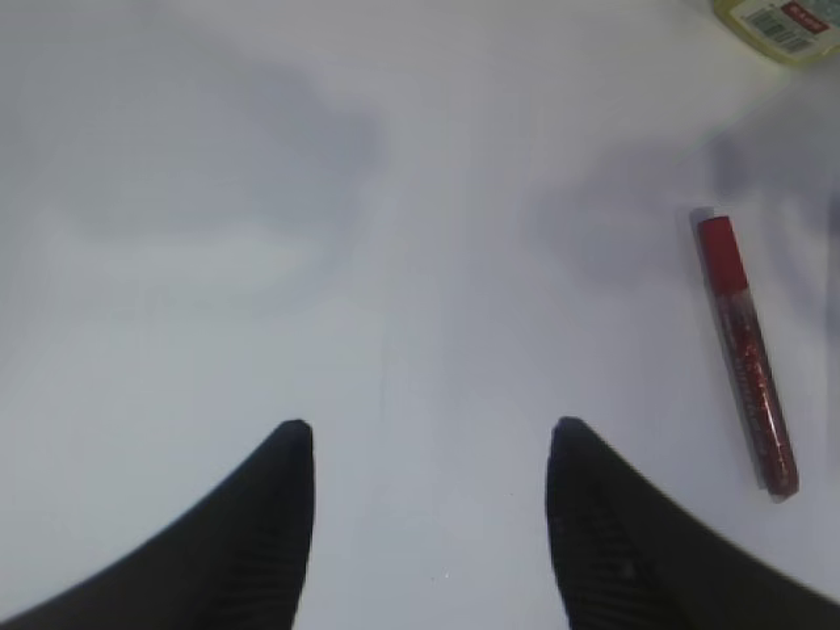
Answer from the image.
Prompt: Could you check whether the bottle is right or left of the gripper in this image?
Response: right

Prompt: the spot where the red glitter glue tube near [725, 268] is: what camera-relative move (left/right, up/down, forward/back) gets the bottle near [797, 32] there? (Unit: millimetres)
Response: left by 21 millimetres; down by 93 millimetres; forward by 17 millimetres

